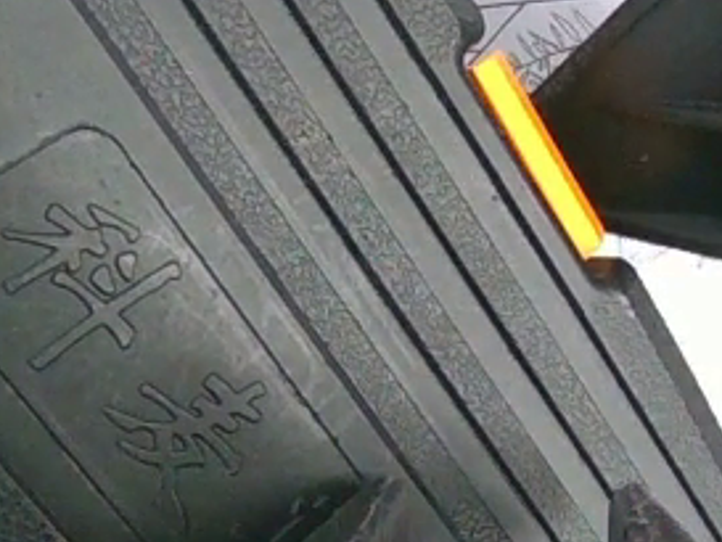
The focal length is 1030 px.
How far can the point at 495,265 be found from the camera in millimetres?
154

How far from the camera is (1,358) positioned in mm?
130

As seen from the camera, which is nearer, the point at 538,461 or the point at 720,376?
the point at 538,461

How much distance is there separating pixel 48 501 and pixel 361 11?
7.7 cm

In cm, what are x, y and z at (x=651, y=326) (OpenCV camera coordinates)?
(4.7, 0.9, 16.3)

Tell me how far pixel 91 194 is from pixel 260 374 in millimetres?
31

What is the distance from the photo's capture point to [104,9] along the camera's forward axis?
0.447 feet

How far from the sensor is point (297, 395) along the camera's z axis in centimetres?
14.2

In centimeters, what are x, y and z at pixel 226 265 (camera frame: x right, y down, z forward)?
(-1.7, 0.0, 14.0)

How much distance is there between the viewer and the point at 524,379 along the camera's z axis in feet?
0.504

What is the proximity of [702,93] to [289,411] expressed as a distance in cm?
9.1

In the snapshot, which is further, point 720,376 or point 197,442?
point 720,376

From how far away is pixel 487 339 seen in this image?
0.153 metres

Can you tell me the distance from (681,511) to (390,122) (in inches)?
3.09

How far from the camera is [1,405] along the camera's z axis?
0.424 feet

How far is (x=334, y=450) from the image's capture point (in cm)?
14.3

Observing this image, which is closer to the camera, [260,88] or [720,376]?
[260,88]

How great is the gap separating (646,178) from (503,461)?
0.214 feet

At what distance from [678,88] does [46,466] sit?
0.387 feet

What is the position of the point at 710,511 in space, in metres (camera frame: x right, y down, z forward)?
(0.059, 0.041, 0.165)

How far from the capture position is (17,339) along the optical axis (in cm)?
13.0
